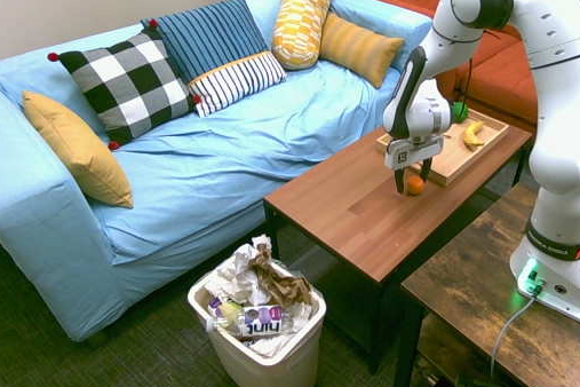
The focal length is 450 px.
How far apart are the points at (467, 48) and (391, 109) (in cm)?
24.1
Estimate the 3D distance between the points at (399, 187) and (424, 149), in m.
0.13
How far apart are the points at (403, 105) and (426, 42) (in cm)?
15.6
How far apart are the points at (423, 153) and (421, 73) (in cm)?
35.5
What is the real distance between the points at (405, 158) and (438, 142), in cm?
12.7
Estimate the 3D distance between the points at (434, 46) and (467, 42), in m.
0.07
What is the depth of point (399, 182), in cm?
131.7
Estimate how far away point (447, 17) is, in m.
0.94
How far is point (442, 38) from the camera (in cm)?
96.9
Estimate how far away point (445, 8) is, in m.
0.95
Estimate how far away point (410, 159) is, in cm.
128.4
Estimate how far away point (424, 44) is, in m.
1.01
